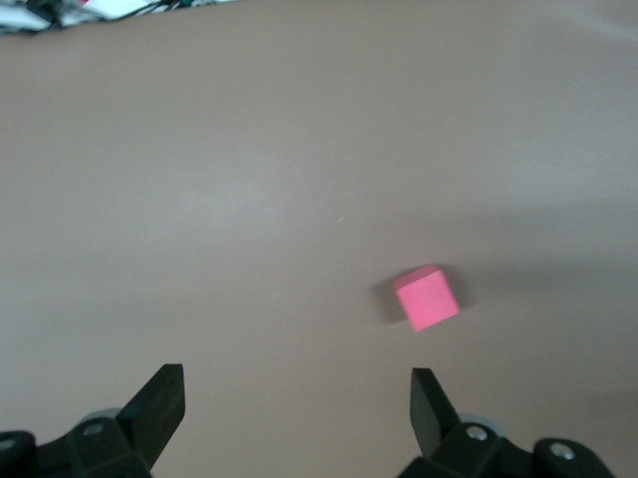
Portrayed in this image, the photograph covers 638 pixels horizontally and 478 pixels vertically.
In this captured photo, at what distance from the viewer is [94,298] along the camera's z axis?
0.60m

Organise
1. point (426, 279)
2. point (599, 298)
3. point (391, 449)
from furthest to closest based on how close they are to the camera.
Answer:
point (391, 449)
point (599, 298)
point (426, 279)

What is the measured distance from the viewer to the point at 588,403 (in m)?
0.53

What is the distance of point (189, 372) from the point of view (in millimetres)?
592

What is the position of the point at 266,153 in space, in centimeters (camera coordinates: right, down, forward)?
(-7.9, -12.7, 55.0)

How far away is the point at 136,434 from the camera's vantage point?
0.11 m

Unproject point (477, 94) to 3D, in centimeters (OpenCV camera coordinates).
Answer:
(20.6, -19.9, 51.1)

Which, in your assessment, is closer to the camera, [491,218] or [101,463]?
[101,463]

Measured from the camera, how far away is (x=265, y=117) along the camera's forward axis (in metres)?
0.55

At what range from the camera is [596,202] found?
506 mm

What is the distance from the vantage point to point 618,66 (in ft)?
1.60

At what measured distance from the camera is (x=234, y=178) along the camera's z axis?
0.56m

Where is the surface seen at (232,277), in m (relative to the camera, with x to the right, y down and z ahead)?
(-0.132, 0.050, 0.571)

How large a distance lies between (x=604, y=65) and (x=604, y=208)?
18.3 centimetres

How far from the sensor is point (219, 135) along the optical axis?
21.88 inches

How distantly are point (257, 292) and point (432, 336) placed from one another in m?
0.26

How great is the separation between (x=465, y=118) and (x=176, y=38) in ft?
1.38

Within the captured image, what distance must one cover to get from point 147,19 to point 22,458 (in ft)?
2.04

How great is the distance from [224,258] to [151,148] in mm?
196

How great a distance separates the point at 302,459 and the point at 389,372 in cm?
19.2

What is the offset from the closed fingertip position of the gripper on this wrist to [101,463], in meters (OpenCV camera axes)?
(-0.040, -0.012, -0.077)

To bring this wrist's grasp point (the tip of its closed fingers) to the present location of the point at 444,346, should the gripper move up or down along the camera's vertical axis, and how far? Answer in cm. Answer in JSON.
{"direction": "down", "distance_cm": 8.3}

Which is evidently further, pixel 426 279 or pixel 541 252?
pixel 541 252

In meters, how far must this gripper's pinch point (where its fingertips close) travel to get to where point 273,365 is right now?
0.43

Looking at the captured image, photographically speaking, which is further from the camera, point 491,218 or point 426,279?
point 491,218

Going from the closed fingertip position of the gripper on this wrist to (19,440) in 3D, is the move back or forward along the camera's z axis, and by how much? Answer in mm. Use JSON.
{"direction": "back", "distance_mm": 66}

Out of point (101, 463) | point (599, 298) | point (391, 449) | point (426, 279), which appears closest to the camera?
point (101, 463)
